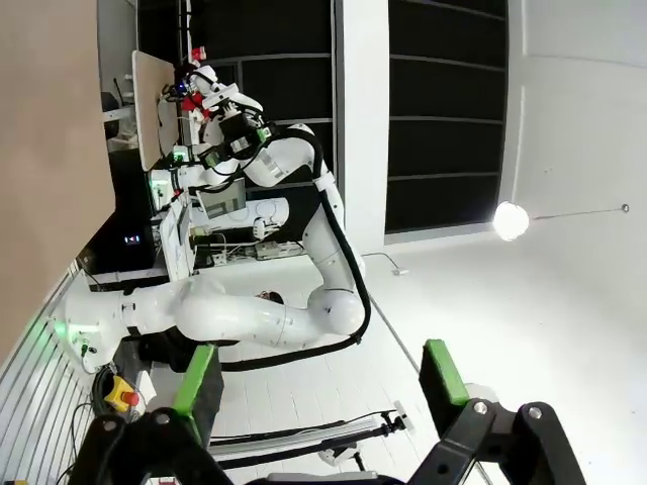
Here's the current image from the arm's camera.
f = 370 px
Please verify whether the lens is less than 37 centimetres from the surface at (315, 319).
Nope
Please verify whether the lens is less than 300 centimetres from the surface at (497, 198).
Nope
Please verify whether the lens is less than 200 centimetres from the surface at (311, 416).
Nope
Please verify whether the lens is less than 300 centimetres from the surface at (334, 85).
Nope
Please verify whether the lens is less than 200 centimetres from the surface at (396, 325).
Nope
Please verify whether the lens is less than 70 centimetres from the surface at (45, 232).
Yep
